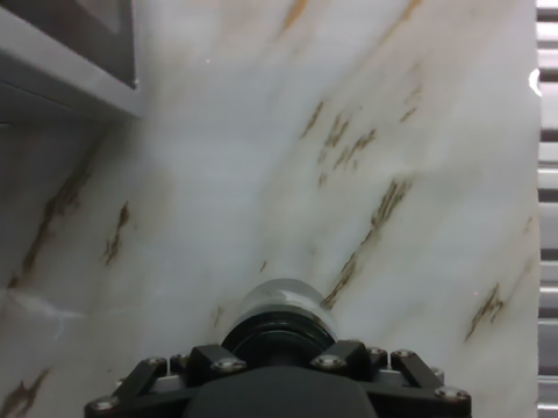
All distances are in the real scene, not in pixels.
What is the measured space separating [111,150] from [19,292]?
0.382 ft

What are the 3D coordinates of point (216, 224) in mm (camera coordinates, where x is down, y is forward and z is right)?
(11, 359, -42)

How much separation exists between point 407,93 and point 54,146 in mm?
242

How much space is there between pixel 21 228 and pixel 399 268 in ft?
0.851

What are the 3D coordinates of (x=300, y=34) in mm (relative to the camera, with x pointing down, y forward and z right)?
(-117, 351, 14)

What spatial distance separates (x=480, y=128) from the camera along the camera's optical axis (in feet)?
1.140

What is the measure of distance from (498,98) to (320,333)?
211 mm

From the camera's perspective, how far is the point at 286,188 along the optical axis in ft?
1.168

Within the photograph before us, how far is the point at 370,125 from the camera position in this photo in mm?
351

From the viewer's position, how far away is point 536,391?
0.354 meters

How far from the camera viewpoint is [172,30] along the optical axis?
355mm

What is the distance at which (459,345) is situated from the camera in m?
0.354

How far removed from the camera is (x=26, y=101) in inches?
10.26

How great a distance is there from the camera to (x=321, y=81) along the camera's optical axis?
0.351 metres

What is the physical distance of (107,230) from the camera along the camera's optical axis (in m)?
0.362

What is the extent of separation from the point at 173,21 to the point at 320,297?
20.9 centimetres

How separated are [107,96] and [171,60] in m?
0.099

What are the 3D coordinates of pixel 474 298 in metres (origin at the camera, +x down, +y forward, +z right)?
(0.060, 0.352, 0.131)
